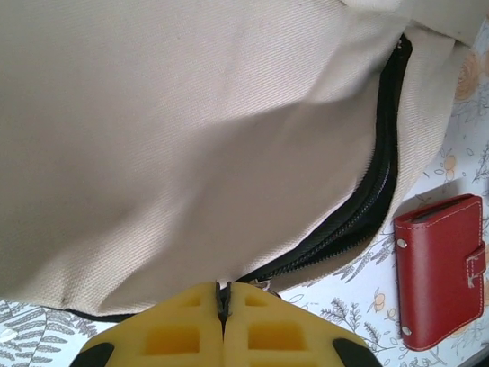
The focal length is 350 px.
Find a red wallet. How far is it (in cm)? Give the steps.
Pixel: (441, 267)
Edges: (437, 203), (445, 337)
Size in pixels = √((445 − 437)² + (337 − 203)²) = 134 px
Physical size ≈ 10.3 cm
Depth = focal length × physical size / size in pixels = 350 × 10.3 / 134 = 26.9 cm
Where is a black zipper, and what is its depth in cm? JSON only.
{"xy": [358, 219], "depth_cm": 15.8}
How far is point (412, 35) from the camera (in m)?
0.20
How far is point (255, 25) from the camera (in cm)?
16.1
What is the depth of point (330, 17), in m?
0.18
